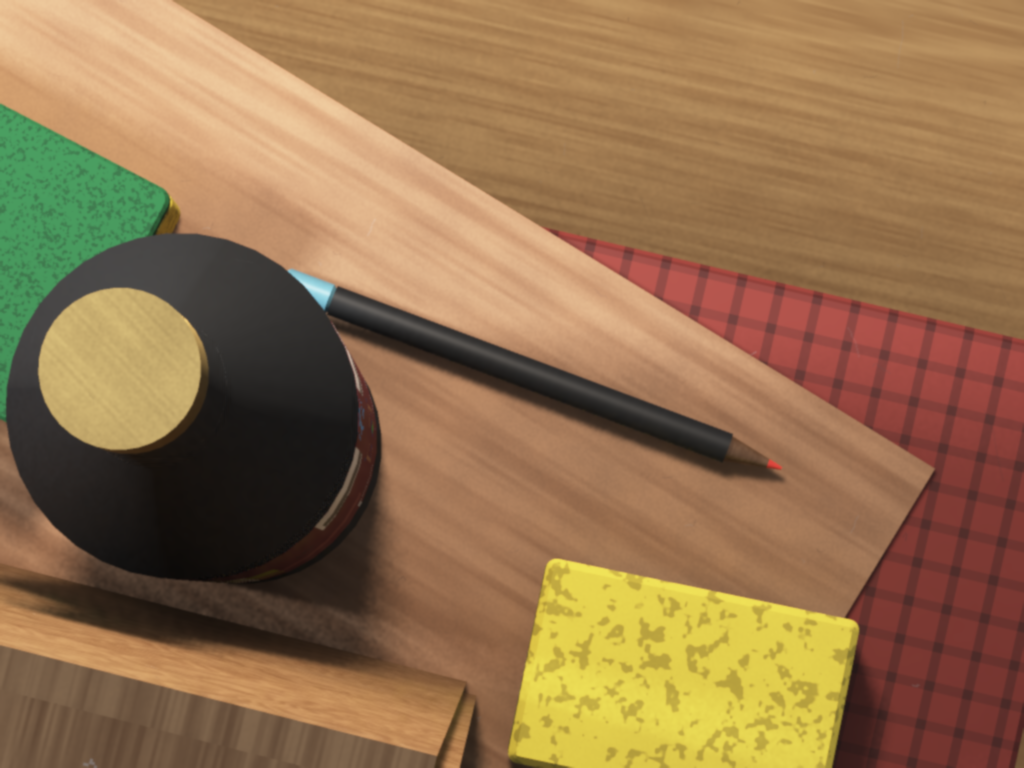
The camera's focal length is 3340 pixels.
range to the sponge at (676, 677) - 88.9 cm
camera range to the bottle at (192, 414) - 62.7 cm
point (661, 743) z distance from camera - 88.7 cm
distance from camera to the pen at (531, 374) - 91.1 cm
